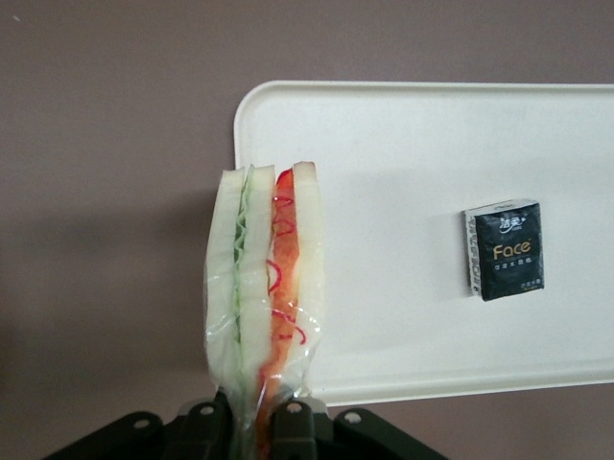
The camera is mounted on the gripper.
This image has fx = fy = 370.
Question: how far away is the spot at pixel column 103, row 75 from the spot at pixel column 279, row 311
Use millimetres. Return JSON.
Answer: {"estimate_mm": 230}

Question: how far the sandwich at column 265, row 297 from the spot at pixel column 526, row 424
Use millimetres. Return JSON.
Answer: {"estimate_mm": 347}

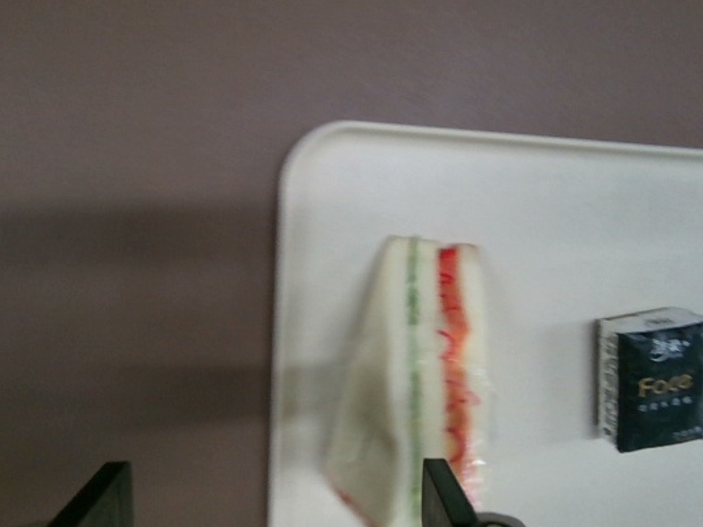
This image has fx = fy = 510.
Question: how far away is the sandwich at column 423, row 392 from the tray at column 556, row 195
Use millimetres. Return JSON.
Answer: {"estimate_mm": 137}

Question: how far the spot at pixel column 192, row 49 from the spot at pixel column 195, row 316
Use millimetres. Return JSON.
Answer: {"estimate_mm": 134}

